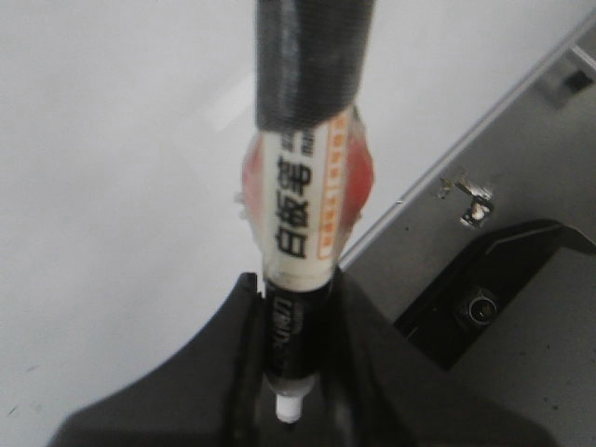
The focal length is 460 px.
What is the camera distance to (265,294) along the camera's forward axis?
0.350 feet

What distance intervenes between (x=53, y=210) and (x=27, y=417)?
0.136 meters

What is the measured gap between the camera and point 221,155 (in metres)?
0.249

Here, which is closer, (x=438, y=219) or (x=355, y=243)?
(x=355, y=243)

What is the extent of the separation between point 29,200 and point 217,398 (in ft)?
0.569

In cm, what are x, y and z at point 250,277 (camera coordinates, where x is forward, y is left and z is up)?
(11.6, 1.2, -1.9)

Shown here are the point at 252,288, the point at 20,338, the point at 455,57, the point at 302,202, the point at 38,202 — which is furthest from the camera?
the point at 455,57

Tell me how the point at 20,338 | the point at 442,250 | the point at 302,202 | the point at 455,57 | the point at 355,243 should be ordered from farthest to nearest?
1. the point at 442,250
2. the point at 355,243
3. the point at 455,57
4. the point at 20,338
5. the point at 302,202

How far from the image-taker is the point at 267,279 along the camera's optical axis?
0.103 m

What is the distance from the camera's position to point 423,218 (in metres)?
1.018

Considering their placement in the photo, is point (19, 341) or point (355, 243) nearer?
point (19, 341)

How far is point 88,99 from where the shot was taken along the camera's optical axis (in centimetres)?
19.2

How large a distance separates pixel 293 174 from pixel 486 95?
1.125 feet

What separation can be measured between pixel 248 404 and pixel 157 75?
0.540 feet

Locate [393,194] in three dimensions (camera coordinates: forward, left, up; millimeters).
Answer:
(376, -78, 7)

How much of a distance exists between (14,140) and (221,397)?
0.165m

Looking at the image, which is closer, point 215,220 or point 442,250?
point 215,220

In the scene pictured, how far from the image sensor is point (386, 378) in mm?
74

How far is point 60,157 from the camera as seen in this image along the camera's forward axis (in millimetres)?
198

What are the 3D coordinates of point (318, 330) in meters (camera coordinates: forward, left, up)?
(0.106, -0.005, -0.030)

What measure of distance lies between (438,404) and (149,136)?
187 mm

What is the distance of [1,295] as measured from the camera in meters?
0.214

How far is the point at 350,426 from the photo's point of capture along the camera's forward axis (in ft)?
0.265
